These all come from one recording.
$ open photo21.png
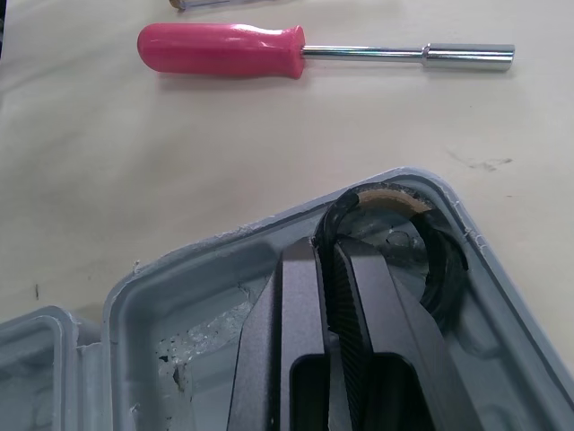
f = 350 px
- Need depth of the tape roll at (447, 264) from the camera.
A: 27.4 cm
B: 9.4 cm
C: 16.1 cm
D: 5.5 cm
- B
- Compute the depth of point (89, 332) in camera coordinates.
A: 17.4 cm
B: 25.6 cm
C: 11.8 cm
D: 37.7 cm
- C
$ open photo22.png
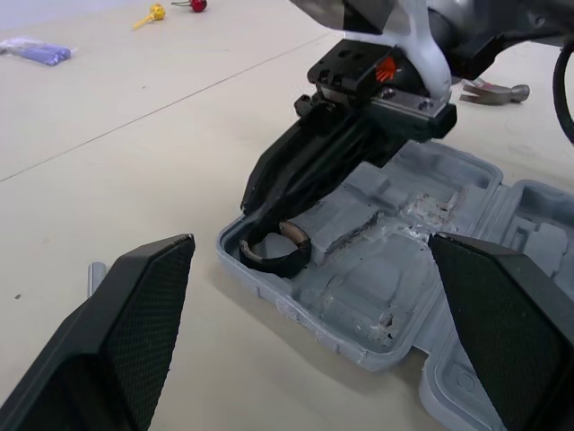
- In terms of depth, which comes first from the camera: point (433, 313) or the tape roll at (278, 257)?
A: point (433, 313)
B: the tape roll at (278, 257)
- A
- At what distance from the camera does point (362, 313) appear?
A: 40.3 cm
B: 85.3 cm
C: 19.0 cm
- C
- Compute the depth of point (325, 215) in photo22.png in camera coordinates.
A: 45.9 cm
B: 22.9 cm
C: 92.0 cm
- B
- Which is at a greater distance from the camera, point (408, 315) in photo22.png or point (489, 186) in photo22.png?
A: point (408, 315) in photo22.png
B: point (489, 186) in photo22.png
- B
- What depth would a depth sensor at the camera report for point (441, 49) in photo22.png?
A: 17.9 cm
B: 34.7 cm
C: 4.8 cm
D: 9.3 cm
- A
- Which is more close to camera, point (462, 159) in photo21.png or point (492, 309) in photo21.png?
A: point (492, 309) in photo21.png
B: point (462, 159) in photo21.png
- A
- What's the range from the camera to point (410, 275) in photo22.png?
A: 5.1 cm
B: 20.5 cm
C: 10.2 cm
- B
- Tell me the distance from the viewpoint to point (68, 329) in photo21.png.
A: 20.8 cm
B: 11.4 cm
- B
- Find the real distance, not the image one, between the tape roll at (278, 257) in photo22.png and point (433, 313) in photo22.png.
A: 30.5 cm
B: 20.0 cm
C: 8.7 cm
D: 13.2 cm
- C
